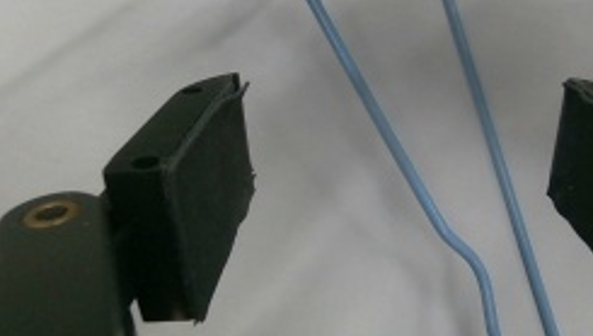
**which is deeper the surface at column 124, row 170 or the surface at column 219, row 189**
The surface at column 219, row 189 is further.

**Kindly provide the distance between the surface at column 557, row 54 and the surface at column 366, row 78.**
My estimate is 0.097 m.

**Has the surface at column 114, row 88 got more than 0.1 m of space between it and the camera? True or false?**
true

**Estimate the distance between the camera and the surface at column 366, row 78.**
The camera is 0.219 m from the surface at column 366, row 78.

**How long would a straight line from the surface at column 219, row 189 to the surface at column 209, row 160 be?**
Around 0.007 m.

